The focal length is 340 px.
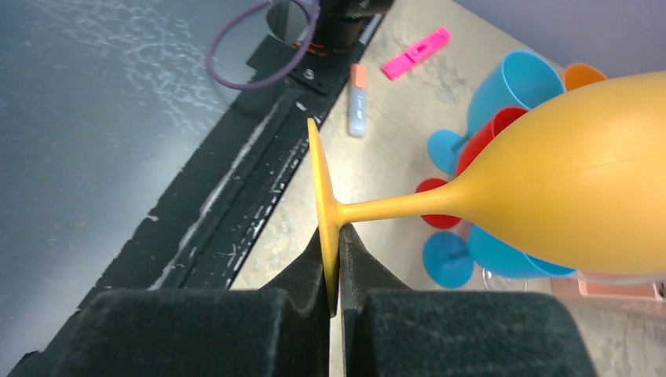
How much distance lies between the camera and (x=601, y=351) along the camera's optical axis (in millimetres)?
462

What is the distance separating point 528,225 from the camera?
119 mm

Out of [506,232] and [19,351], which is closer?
[506,232]

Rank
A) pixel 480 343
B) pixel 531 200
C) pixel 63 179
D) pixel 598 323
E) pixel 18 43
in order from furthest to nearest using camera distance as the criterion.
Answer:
pixel 598 323 → pixel 18 43 → pixel 63 179 → pixel 531 200 → pixel 480 343

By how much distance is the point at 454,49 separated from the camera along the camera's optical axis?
600 millimetres

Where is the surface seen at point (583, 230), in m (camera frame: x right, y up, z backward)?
(0.081, -0.012, -0.112)

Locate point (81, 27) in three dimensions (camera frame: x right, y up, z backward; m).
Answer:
(-0.318, 0.205, -0.415)

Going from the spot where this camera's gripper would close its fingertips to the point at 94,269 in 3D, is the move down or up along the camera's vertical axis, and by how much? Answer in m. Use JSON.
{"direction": "down", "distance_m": 0.058}

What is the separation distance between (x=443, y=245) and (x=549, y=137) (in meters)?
0.354

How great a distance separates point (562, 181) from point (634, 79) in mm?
46

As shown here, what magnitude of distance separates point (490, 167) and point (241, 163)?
0.337 meters

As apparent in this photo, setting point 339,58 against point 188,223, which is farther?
point 339,58

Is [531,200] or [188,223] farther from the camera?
[188,223]

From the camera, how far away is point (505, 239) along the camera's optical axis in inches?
5.11

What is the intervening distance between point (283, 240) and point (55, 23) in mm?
382

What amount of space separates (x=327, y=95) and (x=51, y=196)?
0.341m

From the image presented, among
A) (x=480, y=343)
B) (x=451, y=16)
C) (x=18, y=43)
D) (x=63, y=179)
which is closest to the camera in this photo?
(x=480, y=343)

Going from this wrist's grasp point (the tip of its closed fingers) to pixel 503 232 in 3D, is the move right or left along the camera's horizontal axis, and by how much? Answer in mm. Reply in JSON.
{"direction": "right", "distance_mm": 63}

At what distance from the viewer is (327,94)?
48.3 cm

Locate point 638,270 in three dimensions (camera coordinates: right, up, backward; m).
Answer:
(0.106, -0.027, -0.120)

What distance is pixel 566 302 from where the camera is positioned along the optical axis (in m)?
0.475

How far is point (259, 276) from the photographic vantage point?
0.377 m

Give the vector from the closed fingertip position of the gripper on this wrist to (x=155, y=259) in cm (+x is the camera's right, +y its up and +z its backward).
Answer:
(-18.7, -5.2, -19.8)

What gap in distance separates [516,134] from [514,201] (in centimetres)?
2.5

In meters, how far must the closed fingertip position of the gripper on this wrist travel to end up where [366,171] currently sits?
0.318

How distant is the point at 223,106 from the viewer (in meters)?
0.430

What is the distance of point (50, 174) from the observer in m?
0.349
